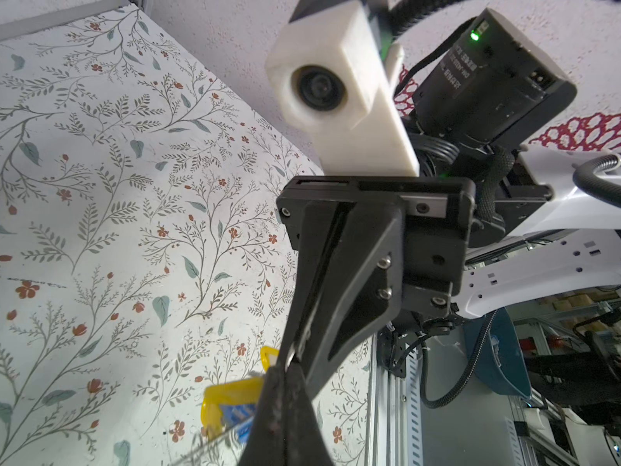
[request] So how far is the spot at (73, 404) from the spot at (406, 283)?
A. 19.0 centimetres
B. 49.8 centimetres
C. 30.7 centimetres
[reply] C
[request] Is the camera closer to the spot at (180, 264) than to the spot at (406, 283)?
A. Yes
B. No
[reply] B
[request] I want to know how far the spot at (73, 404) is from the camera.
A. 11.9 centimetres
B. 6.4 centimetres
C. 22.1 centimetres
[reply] C
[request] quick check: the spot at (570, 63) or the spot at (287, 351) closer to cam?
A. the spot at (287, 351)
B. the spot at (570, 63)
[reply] A
